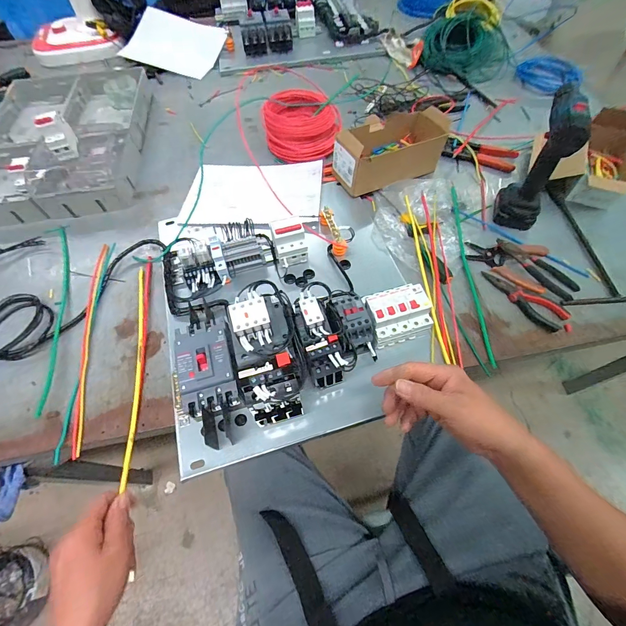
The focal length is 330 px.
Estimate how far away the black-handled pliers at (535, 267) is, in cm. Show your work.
Edge pixels: (499, 239), (572, 300)
True size across the view ≈ 17.4 cm
Size in pixels = √((572 − 499)² + (300 − 239)²) = 95 px
Depth = focal length × true size ÷ size in pixels = 330 × 17.4 ÷ 95 = 60.4 cm
